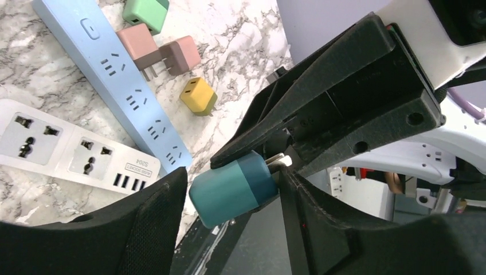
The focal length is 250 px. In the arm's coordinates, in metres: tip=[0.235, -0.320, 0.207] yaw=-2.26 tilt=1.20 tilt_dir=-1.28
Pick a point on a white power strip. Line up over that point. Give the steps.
White power strip: pixel (47, 147)
Going straight down, the gripper lands at: (233, 171)
Offset right in the picture ≈ -0.041 m
Offset up in the picture ≈ 0.014 m
Picture right, in the arm's axes = (cos(yaw), sin(yaw)) = (cos(-2.26), sin(-2.26)) = (-0.636, -0.772)
Picture up, in the arm's axes = (-sin(yaw), cos(yaw)) = (0.772, -0.636)
Move = offset right · picture right + offset up · picture up = -0.041 · (-0.636, -0.772) + 0.014 · (0.772, -0.636) = (0.037, 0.023) m
Goal = tip + move = (0.235, -0.320) + (0.037, 0.023) = (0.272, -0.297) m
Distance to move = √(0.037² + 0.023²) = 0.044 m
Already lined up (within 0.02 m)? 0.044 ≥ 0.02, so no
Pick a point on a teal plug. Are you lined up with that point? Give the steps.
Teal plug: pixel (235, 187)
Going straight down, the gripper lands at: (233, 171)
Offset right in the picture ≈ -0.013 m
Offset up in the picture ≈ -0.007 m
Picture right, in the arm's axes = (cos(yaw), sin(yaw)) = (cos(-2.26), sin(-2.26)) = (-0.636, -0.772)
Picture up, in the arm's axes = (-sin(yaw), cos(yaw)) = (0.772, -0.636)
Move = offset right · picture right + offset up · picture up = -0.013 · (-0.636, -0.772) + (-0.007) · (0.772, -0.636) = (0.003, 0.014) m
Goal = tip + move = (0.235, -0.320) + (0.003, 0.014) = (0.238, -0.306) m
Distance to move = √(0.003² + 0.014²) = 0.014 m
Lined up (within 0.02 m)? 0.014 < 0.02, so yes
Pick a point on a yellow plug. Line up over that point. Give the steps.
Yellow plug: pixel (198, 97)
Going straight down, the gripper lands at: (233, 171)
Offset right in the picture ≈ 0.137 m, after correcting for the viewing angle (in raw pixels, the point is left of the landing spot)
Offset up in the picture ≈ 0.082 m
Picture right, in the arm's axes = (cos(yaw), sin(yaw)) = (cos(-2.26), sin(-2.26)) = (-0.636, -0.772)
Picture up, in the arm's axes = (-sin(yaw), cos(yaw)) = (0.772, -0.636)
Move = offset right · picture right + offset up · picture up = 0.137 · (-0.636, -0.772) + 0.082 · (0.772, -0.636) = (-0.024, -0.158) m
Goal = tip + move = (0.235, -0.320) + (-0.024, -0.158) = (0.211, -0.478) m
Distance to move = √((-0.024)² + (-0.158)²) = 0.160 m
Already lined up (within 0.02 m)? 0.160 ≥ 0.02, so no
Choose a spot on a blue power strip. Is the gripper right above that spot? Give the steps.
Blue power strip: pixel (76, 22)
Going straight down, the gripper lands at: (233, 171)
Offset right in the picture ≈ -0.020 m
Offset up in the picture ≈ 0.127 m
Picture right, in the arm's axes = (cos(yaw), sin(yaw)) = (cos(-2.26), sin(-2.26)) = (-0.636, -0.772)
Picture up, in the arm's axes = (-sin(yaw), cos(yaw)) = (0.772, -0.636)
Move = offset right · picture right + offset up · picture up = -0.020 · (-0.636, -0.772) + 0.127 · (0.772, -0.636) = (0.111, -0.065) m
Goal = tip + move = (0.235, -0.320) + (0.111, -0.065) = (0.346, -0.385) m
Distance to move = √(0.111² + (-0.065)²) = 0.129 m
Lined up (within 0.02 m)? 0.129 ≥ 0.02, so no
